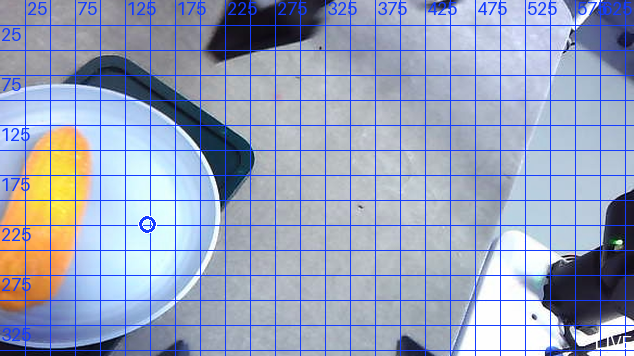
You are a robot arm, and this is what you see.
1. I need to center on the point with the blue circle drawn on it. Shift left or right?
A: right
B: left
B
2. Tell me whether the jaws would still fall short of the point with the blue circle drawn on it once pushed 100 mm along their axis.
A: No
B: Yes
B
